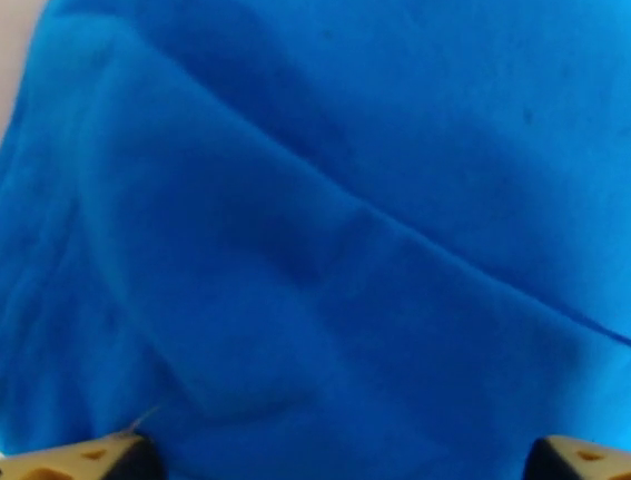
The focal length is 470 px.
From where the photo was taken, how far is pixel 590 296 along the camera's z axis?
0.288ft

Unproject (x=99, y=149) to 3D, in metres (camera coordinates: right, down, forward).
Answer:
(-0.040, -0.017, 0.079)

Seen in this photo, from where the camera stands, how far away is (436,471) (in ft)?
0.299

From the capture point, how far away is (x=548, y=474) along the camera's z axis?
0.079 metres

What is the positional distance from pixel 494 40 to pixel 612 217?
0.046 metres

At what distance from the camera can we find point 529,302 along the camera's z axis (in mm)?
87

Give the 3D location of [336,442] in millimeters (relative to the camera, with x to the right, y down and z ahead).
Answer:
(4, 40, 87)

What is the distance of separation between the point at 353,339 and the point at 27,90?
3.25 inches

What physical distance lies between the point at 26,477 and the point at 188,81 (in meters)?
0.080

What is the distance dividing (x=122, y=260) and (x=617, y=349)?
0.108 metres

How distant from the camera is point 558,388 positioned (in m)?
0.091

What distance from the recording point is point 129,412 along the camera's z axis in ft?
0.284

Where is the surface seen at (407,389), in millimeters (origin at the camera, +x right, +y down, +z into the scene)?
(18, 30, 89)

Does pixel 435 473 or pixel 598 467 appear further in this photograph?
pixel 435 473

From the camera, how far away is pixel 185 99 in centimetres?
7.9

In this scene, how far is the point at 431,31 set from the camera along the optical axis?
7.9cm

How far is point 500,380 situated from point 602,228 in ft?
0.129

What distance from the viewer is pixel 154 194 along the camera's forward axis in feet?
0.265
